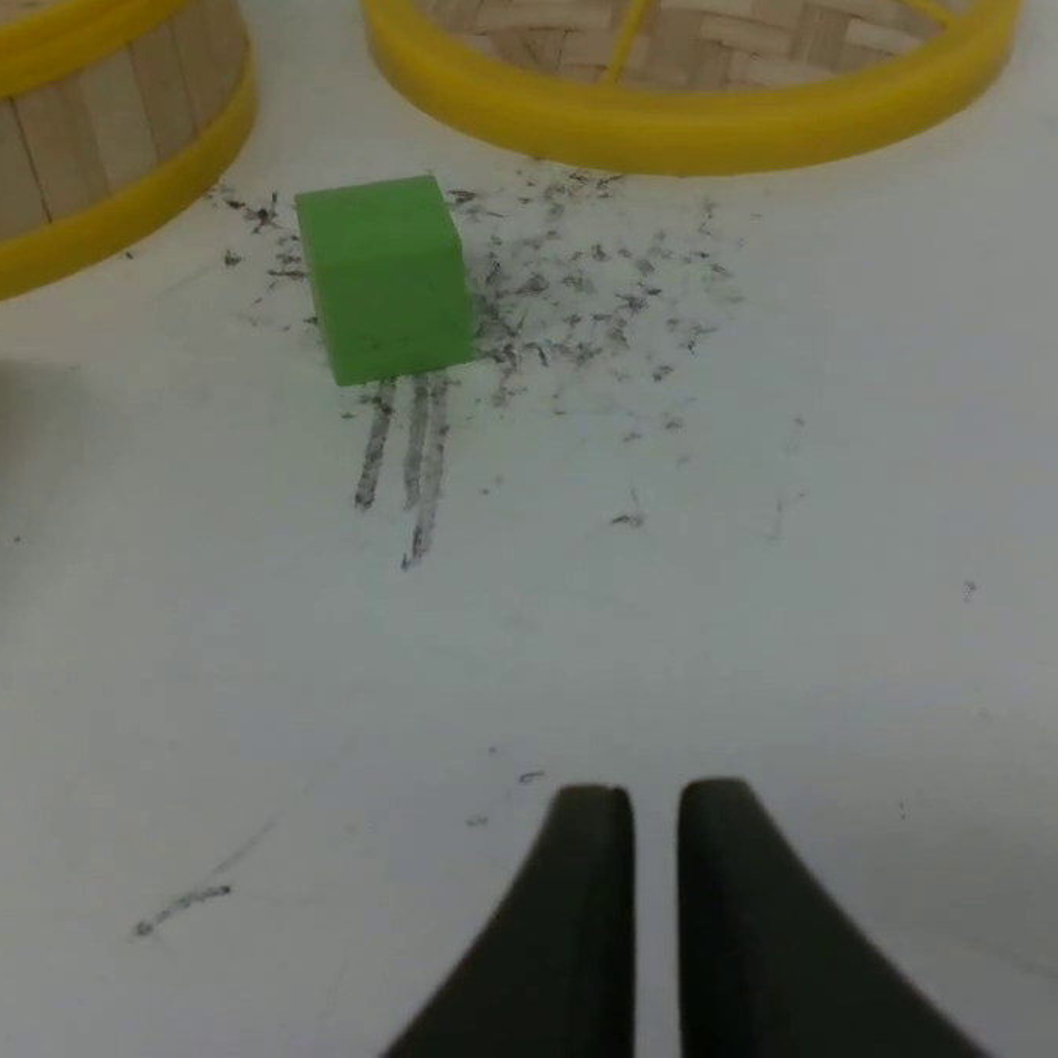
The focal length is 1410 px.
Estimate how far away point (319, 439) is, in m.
0.323
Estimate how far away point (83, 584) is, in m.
0.292
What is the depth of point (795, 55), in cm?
40.8
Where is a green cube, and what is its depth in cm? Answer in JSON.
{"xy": [386, 266], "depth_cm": 31.8}
